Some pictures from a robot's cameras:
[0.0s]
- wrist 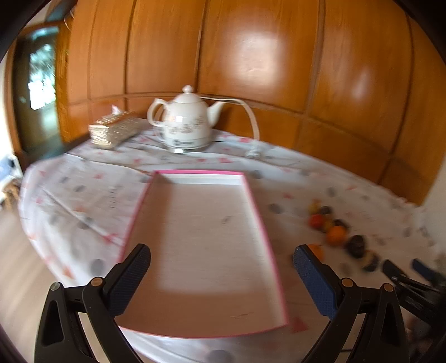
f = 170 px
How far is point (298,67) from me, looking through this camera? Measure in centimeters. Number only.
37.5
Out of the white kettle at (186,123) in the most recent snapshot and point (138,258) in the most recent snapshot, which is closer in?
point (138,258) in the most recent snapshot
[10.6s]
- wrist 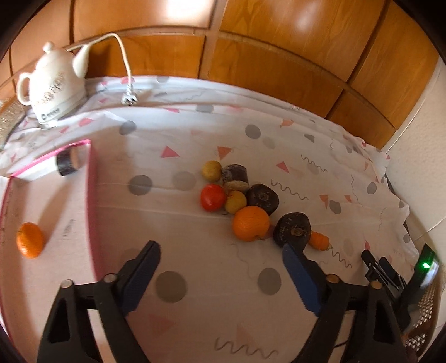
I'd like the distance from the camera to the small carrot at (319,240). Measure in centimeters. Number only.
19.2
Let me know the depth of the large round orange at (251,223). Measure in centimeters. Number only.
16.5
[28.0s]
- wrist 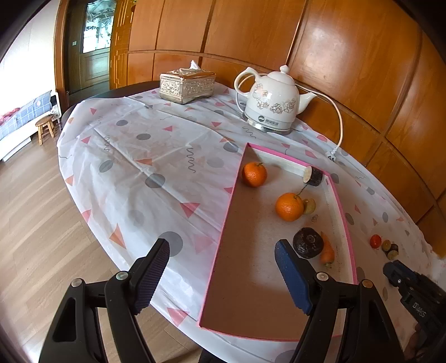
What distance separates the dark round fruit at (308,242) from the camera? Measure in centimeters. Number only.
18.6
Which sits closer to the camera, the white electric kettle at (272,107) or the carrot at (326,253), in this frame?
carrot
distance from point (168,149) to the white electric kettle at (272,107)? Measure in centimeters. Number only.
28.0
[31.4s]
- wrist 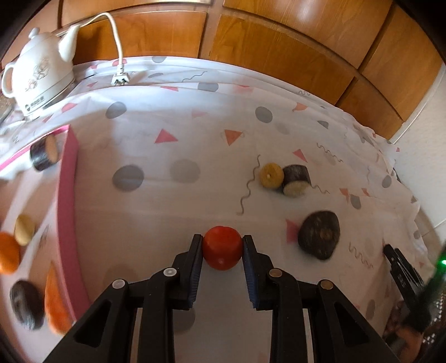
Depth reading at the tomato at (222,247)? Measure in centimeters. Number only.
10.5
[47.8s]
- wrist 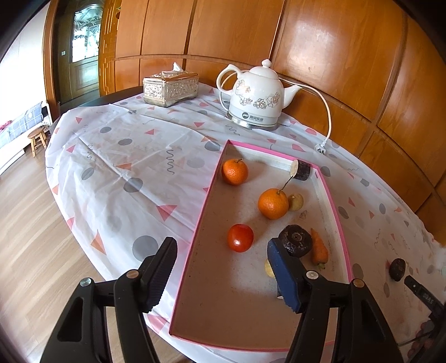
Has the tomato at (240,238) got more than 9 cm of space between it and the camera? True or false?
True
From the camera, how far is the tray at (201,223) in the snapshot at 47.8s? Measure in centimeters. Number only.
17.8
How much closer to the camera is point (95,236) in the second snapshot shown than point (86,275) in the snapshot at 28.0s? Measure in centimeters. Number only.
36.0
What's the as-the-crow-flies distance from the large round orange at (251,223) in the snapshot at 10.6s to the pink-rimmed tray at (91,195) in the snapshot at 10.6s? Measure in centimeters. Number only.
17.4
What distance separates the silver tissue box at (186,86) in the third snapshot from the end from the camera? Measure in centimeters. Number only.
43.6
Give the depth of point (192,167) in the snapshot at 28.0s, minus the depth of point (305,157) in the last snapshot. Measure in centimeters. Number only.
-6.6
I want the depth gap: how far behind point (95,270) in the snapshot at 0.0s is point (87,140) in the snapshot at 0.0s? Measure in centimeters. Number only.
37.7
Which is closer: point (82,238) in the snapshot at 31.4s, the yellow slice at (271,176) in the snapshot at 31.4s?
point (82,238) in the snapshot at 31.4s
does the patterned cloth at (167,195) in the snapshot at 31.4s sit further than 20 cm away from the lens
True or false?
False
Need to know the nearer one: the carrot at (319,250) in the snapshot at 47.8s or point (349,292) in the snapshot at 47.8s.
point (349,292) in the snapshot at 47.8s
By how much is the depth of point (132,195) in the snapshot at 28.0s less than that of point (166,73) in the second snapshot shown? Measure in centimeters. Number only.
10.9
